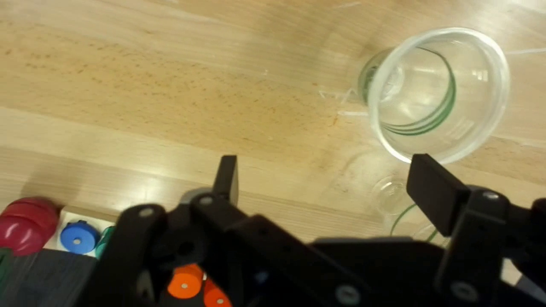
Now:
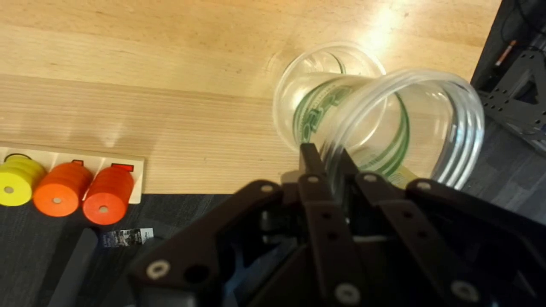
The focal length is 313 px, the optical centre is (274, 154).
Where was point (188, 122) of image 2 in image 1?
[293, 225]
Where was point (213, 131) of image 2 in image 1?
[311, 234]
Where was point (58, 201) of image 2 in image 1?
[185, 287]
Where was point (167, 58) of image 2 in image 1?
[290, 175]
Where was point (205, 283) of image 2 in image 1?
on the gripper
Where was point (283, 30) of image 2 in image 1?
[392, 162]
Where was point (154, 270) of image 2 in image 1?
on the gripper
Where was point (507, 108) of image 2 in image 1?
out of view
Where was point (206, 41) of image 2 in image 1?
[325, 166]
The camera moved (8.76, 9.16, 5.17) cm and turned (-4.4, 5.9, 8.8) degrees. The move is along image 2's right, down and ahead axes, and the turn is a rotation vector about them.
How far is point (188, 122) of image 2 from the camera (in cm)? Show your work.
Match in image 1: (293, 225)
Lens distortion: small
With the camera's turn undone = (293, 225) rotated by (4.4, -5.9, -8.8) degrees = (269, 199)
Shift in x = 269 - 188 = 81 px
Pixels from centre = 269 - 274 = -5 px
Depth = (focal length * move right - pixels from centre * move ahead) / shift = (313 * 8.76 - (-5) * 5.17) / 81 = (2741.88 - (-25.85)) / 81 = 2767.73 / 81 = 34.2 cm
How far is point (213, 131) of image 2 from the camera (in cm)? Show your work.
Match in image 1: (311, 234)
Lens distortion: small
With the camera's turn undone = (311, 234) rotated by (4.4, -5.9, -8.8) degrees = (288, 204)
Shift in x = 288 - 213 = 75 px
Pixels from centre = 288 - 274 = 14 px
Depth = (focal length * move right - pixels from centre * move ahead) / shift = (313 * 8.76 - 14 * 5.17) / 75 = (2741.88 - 72.38) / 75 = 2669.5 / 75 = 35.6 cm
